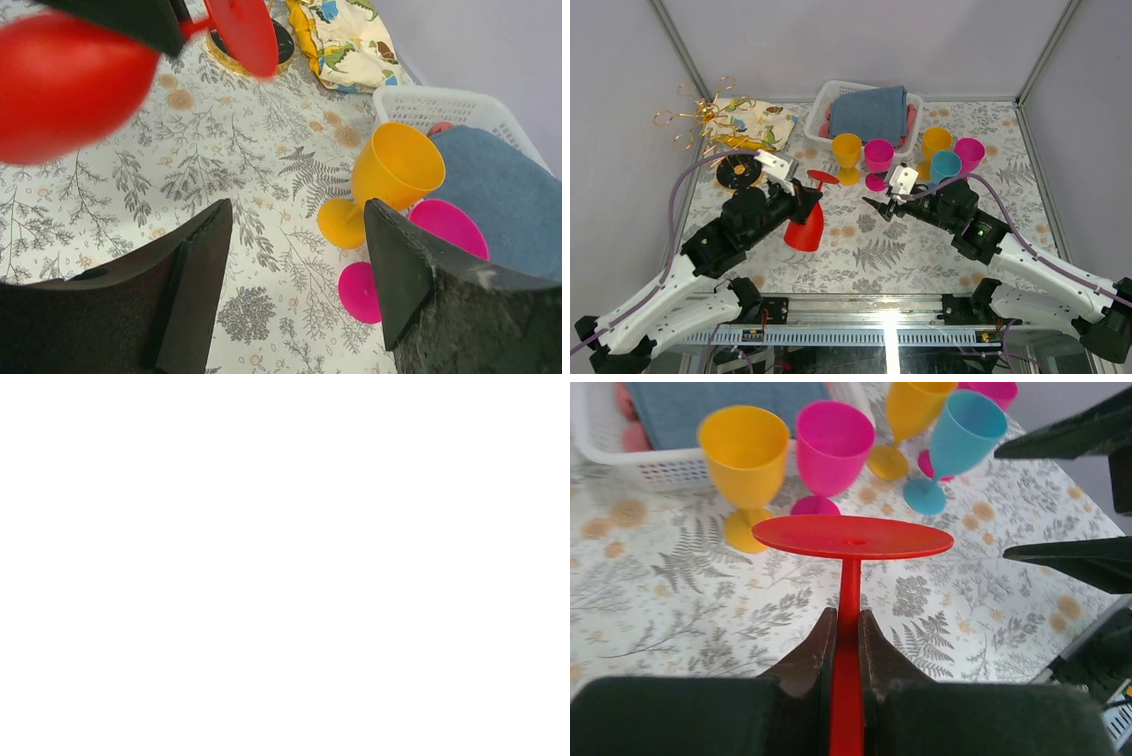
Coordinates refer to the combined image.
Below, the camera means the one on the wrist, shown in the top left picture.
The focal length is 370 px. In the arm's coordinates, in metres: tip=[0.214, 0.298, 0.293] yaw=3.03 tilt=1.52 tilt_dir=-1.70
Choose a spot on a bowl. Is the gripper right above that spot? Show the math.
Bowl: pixel (66, 86)
Spot straight below the gripper: (215, 341)
Offset right in the image ~ -0.115 m
Offset up in the image ~ 0.065 m
Image right, in the arm's axes = (cos(yaw), sin(yaw)) = (cos(3.03), sin(3.03)) = (-0.994, 0.111)
Image up, in the arm's axes = (-sin(yaw), cos(yaw)) = (-0.111, -0.994)
Move = offset right * image right + offset up * image up = -0.115 * (-0.994, 0.111) + 0.065 * (-0.111, -0.994) = (0.107, -0.077) m
New position = tip + move = (0.214, 0.298) + (0.107, -0.077) = (0.321, 0.221) m
Length of the move = sqrt(0.107**2 + (-0.077)**2) = 0.132 m
Lined up (within 0.02 m)? 0.132 >= 0.02, so no
